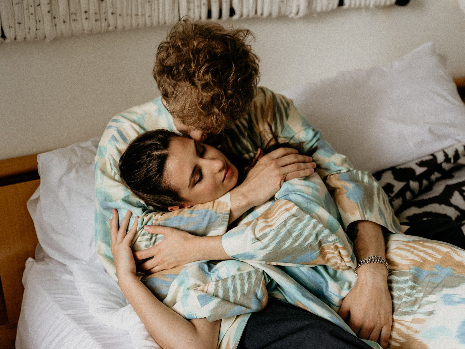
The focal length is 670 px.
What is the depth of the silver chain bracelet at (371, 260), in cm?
138.5
